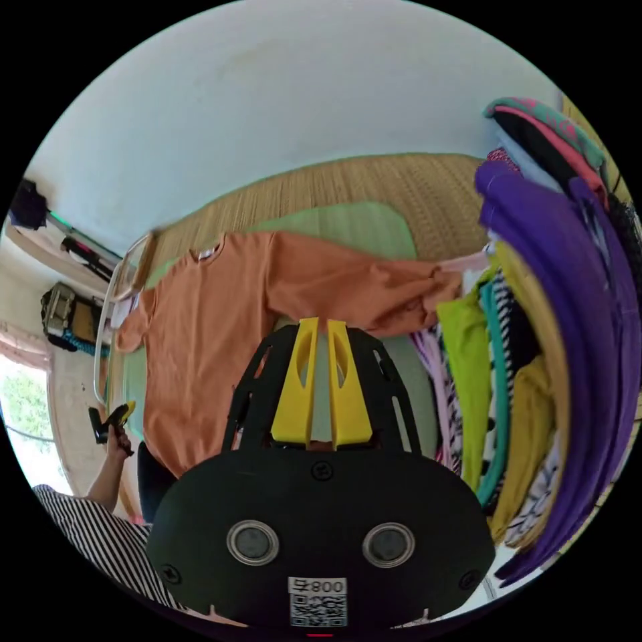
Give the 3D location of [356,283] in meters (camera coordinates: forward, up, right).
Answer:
(0.361, 0.083, 0.063)

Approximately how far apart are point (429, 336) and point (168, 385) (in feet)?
2.360

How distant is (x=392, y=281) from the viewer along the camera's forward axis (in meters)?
0.323

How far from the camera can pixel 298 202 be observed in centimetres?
49.7

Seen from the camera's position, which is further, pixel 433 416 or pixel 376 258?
pixel 376 258

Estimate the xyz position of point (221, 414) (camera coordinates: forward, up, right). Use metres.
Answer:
(0.392, -0.216, -0.255)

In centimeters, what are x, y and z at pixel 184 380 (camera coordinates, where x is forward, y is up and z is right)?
(44.4, -15.6, -40.5)

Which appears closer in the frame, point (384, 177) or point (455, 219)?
point (455, 219)

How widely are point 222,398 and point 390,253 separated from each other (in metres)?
0.525

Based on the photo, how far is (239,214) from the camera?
1.803ft

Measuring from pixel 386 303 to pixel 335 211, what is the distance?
310mm

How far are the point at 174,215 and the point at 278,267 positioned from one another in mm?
770

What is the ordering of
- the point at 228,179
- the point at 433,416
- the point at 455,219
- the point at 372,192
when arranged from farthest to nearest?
the point at 228,179
the point at 372,192
the point at 455,219
the point at 433,416

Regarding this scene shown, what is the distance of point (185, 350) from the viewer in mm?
468

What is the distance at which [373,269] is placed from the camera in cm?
34.8

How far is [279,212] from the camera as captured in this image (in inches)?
19.85

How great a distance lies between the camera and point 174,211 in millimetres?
626

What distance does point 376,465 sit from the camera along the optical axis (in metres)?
0.045

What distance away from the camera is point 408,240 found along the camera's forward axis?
1.267ft

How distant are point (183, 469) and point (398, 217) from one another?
962 mm

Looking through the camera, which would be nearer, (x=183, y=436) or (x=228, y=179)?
(x=183, y=436)

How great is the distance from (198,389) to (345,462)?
0.524 meters

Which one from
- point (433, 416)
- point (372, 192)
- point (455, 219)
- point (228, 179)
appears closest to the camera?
point (433, 416)
